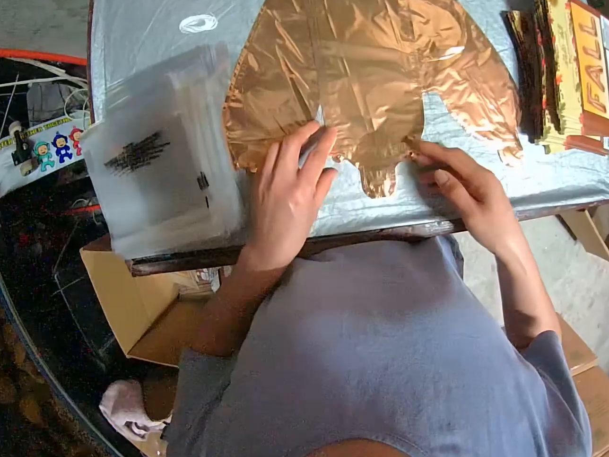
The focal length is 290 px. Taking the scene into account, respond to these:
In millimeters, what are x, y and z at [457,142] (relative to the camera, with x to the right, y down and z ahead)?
(193, -110, 321)

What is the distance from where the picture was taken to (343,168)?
351mm

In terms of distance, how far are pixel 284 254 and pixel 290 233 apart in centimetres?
2.8

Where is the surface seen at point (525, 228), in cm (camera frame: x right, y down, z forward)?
(92.9, 0.3, 96.6)

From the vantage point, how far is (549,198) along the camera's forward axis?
0.310 metres

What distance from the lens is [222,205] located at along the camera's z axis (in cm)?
36.1

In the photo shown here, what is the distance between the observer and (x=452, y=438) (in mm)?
138

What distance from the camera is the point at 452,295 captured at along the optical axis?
234mm

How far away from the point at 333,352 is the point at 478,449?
140mm

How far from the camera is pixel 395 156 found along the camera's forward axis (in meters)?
0.337

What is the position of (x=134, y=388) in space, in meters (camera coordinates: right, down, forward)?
(-0.528, 0.480, 0.673)

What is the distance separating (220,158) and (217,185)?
1.33 inches

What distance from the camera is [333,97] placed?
0.326 m

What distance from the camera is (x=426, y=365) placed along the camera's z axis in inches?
7.39

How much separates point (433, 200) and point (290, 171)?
0.191 meters

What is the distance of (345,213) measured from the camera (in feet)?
1.206
